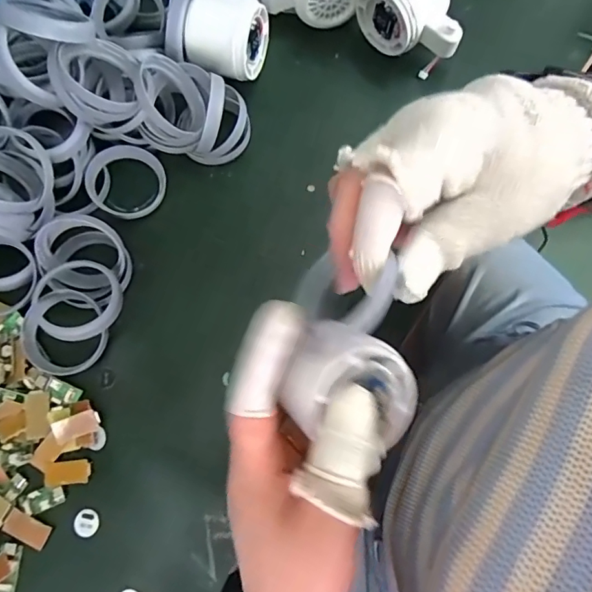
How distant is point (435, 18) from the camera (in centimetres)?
36.7

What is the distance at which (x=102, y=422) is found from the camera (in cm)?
33.0

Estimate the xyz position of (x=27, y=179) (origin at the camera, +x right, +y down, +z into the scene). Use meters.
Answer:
(-0.196, -0.085, 0.347)

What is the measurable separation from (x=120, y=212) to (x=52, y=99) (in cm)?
9.1

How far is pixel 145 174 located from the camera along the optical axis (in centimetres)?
39.0

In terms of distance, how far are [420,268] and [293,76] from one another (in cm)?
27.4

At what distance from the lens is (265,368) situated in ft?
0.71

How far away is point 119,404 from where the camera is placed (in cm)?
33.6

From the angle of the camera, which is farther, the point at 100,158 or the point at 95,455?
the point at 100,158

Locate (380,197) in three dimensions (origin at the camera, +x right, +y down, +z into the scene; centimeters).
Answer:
(3.6, -4.2, 20.1)

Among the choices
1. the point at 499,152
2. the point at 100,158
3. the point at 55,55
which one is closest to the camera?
the point at 499,152

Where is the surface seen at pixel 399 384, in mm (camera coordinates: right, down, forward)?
(50, 43, 230)

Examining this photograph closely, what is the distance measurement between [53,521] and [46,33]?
1.050 ft

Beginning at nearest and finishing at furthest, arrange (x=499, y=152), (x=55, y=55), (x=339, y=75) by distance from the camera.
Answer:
(x=499, y=152) < (x=55, y=55) < (x=339, y=75)

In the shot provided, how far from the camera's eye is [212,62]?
385mm

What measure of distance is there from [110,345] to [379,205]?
237 mm

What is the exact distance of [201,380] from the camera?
36.1 centimetres

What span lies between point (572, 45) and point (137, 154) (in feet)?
1.24

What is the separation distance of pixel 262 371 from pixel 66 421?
0.18 meters

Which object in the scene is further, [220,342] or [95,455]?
[220,342]

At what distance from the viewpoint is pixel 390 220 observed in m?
0.20

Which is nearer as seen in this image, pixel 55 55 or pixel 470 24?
pixel 55 55

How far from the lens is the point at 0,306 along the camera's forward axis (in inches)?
13.88
